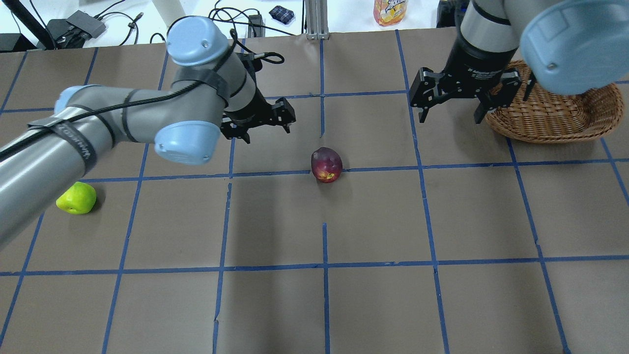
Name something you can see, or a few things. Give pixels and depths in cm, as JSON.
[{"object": "yellow juice bottle", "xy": [386, 13], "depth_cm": 114.1}, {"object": "aluminium frame post", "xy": [317, 26], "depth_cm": 102.5}]
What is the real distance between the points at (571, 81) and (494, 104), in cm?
26.0
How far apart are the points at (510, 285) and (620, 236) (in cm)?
28.8
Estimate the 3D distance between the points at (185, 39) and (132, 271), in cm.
59.4
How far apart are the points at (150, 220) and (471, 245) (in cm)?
77.3
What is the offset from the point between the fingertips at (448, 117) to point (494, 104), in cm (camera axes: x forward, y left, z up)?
-4.7, -5.4, 1.3
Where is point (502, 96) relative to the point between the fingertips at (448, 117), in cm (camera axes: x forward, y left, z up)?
-5.2, -6.3, 2.4
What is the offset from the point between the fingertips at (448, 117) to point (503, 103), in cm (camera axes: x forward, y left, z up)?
-6.0, -6.1, 1.2
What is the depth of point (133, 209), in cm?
86.8
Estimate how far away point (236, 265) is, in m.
0.797
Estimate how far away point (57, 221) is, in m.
0.868
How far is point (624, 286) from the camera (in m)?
0.740
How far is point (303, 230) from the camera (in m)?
0.822
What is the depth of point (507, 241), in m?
0.788
